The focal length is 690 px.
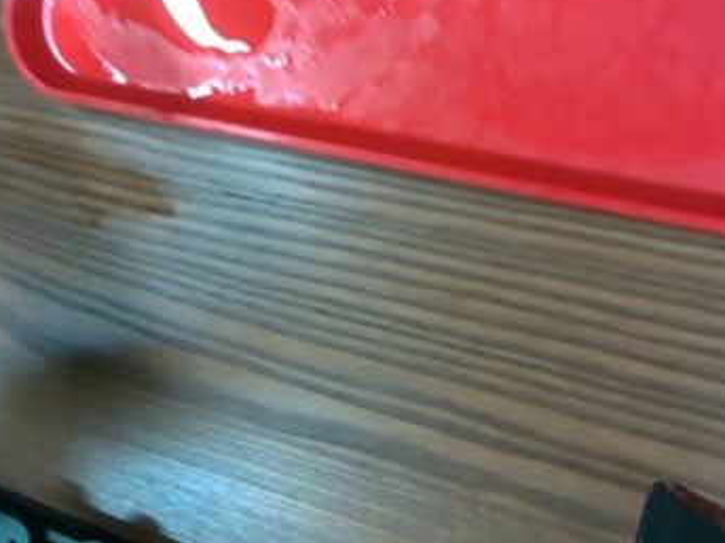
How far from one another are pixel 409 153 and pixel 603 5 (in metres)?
0.10

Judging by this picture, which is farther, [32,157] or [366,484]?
[32,157]

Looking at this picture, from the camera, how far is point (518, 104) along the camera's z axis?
29.3 centimetres

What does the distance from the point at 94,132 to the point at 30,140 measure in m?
0.04

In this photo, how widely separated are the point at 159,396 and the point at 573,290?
8.22 inches

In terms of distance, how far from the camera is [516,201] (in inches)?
11.70

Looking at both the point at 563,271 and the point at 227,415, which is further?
the point at 227,415

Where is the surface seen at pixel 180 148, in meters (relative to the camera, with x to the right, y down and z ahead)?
(-0.092, -0.062, 0.340)

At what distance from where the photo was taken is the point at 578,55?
28.5 centimetres

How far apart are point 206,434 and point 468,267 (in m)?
0.16

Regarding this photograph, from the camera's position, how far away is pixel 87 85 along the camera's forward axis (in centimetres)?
34.5

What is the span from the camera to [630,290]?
28.7cm

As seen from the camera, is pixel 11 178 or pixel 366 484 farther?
pixel 11 178

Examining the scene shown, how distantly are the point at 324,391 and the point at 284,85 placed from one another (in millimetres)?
146

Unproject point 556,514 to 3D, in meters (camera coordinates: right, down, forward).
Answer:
(0.082, 0.103, 0.299)

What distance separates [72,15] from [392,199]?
0.656 feet

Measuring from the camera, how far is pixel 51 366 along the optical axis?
36.8 cm

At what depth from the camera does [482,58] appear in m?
0.29

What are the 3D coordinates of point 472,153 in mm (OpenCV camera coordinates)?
(46, -51, 298)

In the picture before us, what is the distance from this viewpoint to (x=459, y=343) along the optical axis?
1.006ft

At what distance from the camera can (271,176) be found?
0.33 metres
